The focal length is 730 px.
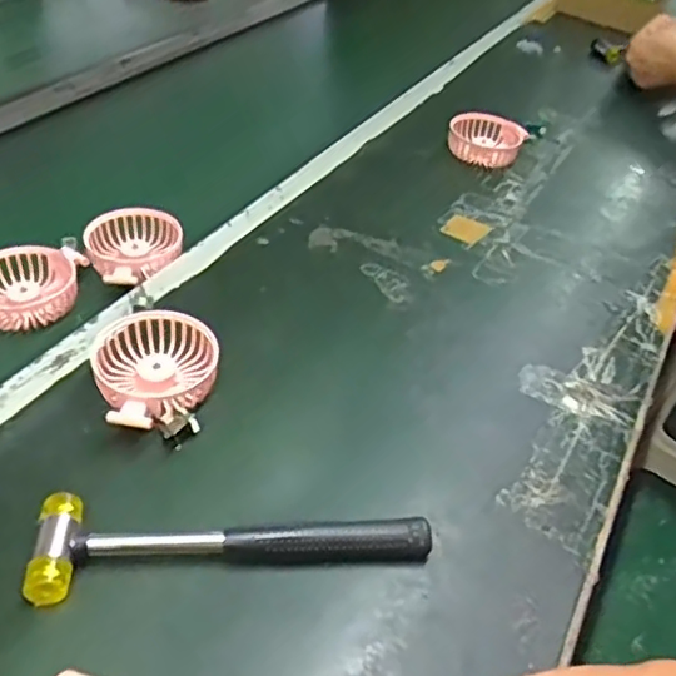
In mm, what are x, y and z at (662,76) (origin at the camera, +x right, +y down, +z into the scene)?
(490, -394, 1076)

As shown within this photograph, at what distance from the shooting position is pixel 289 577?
444 millimetres

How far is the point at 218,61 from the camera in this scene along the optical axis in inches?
46.62

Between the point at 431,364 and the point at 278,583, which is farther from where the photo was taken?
the point at 431,364

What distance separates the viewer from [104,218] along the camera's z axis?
2.326 ft

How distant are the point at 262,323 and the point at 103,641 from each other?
0.283 m

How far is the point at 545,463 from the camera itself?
542 mm

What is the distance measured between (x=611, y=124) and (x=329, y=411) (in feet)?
2.432

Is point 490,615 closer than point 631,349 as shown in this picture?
Yes

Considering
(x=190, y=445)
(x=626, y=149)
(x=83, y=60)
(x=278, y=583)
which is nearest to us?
(x=278, y=583)

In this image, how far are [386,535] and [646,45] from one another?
95.3 cm

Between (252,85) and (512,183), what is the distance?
538 mm

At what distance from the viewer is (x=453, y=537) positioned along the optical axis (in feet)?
1.604

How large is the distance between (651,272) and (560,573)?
402mm

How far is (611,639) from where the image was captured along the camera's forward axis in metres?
1.142

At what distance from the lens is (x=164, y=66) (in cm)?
115.4

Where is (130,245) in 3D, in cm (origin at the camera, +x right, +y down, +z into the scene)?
(-20.1, -8.9, 71.1)

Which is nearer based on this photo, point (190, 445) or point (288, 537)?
point (288, 537)

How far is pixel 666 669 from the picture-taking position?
1.197 feet

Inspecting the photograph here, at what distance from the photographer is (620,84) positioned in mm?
1112

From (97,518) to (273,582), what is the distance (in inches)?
4.83

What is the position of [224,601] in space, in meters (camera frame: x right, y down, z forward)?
(-0.066, 0.153, 0.429)

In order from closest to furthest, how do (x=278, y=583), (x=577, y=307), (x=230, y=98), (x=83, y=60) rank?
(x=278, y=583) → (x=577, y=307) → (x=230, y=98) → (x=83, y=60)
